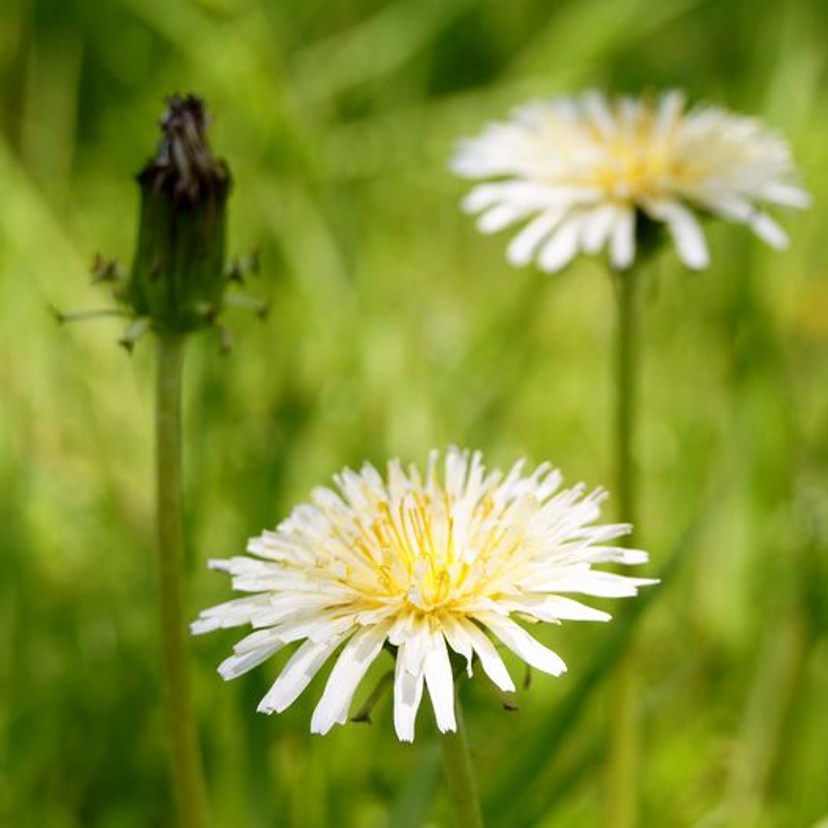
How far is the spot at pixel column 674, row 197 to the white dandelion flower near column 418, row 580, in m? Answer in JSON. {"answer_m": 0.084}
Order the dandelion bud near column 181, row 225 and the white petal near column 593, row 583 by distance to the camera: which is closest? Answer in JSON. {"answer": "white petal"}
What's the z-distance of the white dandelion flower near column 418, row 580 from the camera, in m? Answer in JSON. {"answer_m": 0.172}
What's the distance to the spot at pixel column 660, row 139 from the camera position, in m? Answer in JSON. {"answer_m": 0.251}
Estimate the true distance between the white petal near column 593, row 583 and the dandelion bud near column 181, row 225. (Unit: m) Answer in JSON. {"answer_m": 0.059}
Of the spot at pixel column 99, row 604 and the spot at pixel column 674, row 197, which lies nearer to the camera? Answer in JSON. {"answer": "spot at pixel column 674, row 197"}
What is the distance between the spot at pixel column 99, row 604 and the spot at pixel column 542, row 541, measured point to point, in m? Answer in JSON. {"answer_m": 0.126}
